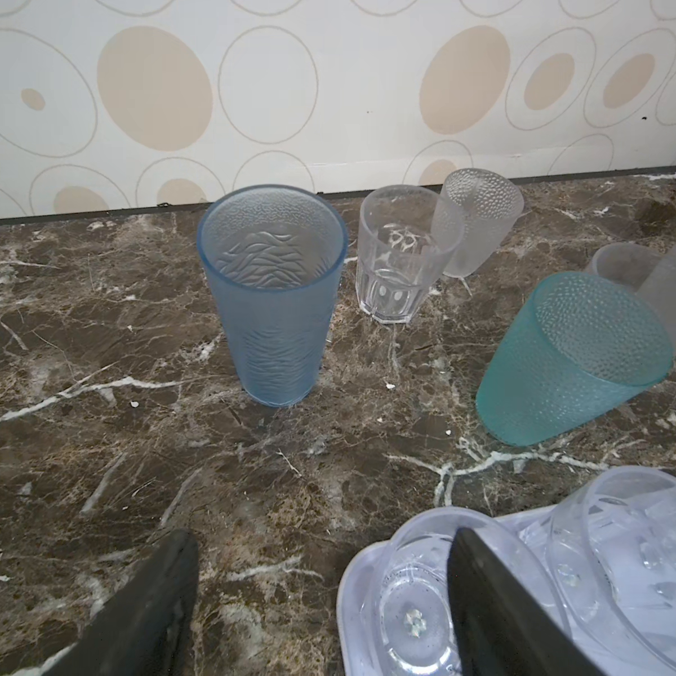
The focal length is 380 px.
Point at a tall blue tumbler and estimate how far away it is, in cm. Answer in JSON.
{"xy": [270, 233], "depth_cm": 24.6}
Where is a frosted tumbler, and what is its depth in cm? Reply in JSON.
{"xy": [585, 350], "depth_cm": 21.3}
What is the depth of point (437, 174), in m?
0.52
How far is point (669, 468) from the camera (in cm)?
29.9
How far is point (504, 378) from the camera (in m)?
0.26
